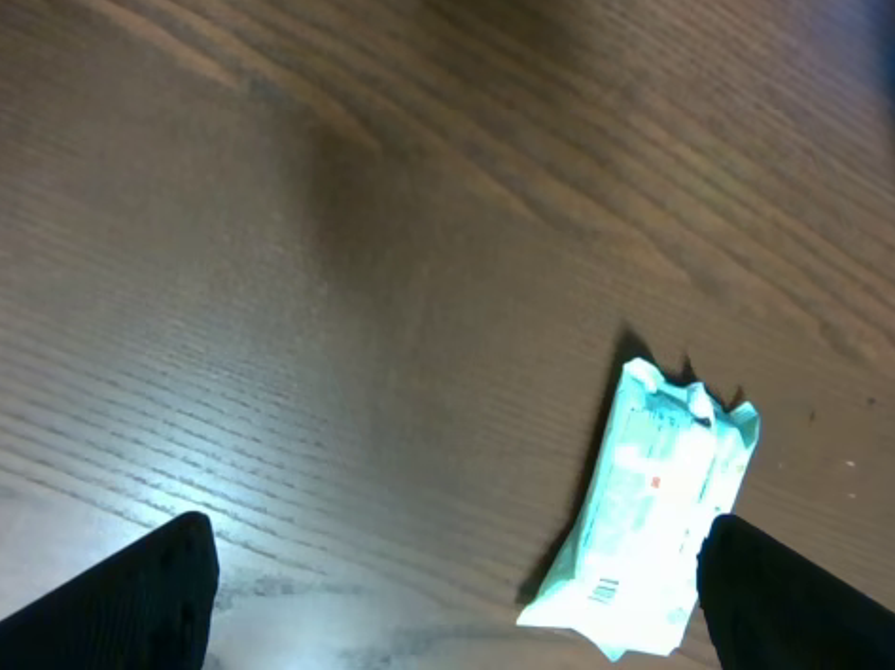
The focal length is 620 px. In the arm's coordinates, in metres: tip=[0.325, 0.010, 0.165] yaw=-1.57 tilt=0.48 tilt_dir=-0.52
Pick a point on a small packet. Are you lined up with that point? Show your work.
Small packet: at (619, 587)
Spot straight below the gripper: (347, 389)
Offset right in the image ≈ 0.119 m
Offset up in the image ≈ -0.089 m
Image right, in the arm's axes = (cos(yaw), sin(yaw)) = (cos(-1.57), sin(-1.57)) = (0.001, -1.000)
Image up, in the arm's axes = (-sin(yaw), cos(yaw)) = (1.000, 0.001)
Move = offset right * image right + offset up * image up = 0.119 * (0.001, -1.000) + (-0.089) * (1.000, 0.001) = (-0.089, -0.119) m
Goal = tip + move = (0.325, 0.010) + (-0.089, -0.119) = (0.236, -0.109) m
Length of the move = sqrt((-0.089)^2 + (-0.119)^2) = 0.149 m
Lined up (within 0.02 m)? 0.149 >= 0.02, so no
